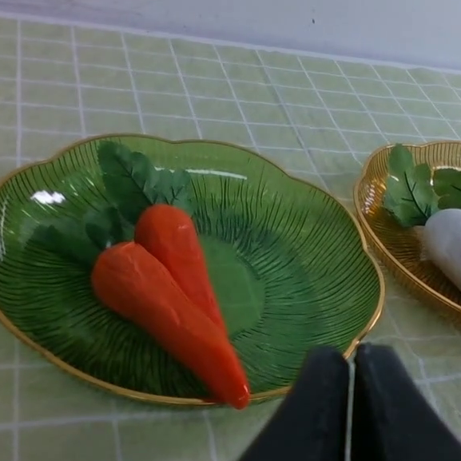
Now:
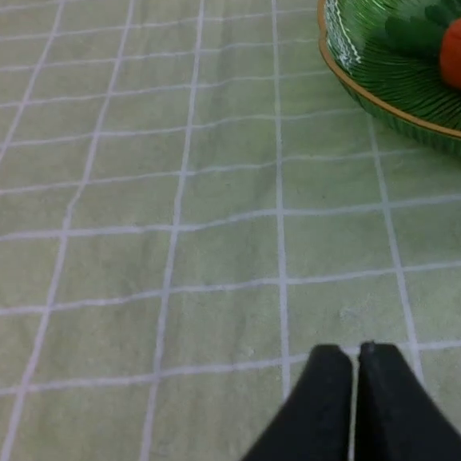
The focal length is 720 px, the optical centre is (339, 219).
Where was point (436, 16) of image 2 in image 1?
[95, 234]
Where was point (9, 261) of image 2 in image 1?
out of view
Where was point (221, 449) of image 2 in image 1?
out of view
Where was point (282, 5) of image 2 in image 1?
out of view
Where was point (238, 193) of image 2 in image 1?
out of view
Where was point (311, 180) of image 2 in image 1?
out of view
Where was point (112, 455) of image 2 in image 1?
out of view
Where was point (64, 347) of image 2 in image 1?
out of view
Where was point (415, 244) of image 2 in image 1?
out of view
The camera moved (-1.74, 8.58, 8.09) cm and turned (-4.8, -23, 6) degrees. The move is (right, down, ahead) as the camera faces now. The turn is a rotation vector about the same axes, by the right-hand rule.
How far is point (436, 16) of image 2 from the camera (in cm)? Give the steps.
In image 1: (95, 234)
Lens distortion: small
Without the rotation = (95, 234) rotated by (4.8, 23, -6) degrees = (392, 183)
Disparity in y = 183 − 16 = 167 px
Pixels from centre = 183 − 219 = -36 px
Depth = (focal length × move down − pixels from centre × move ahead) / disparity = (720 × 8.58 − (-36) × 8.09) / 167 = (6177.6 − (-291.24)) / 167 = 6468.84 / 167 = 38.7 cm
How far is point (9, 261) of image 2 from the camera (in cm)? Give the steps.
In image 1: out of view, so can't triangulate
Estimated depth ≈ 31.3 cm
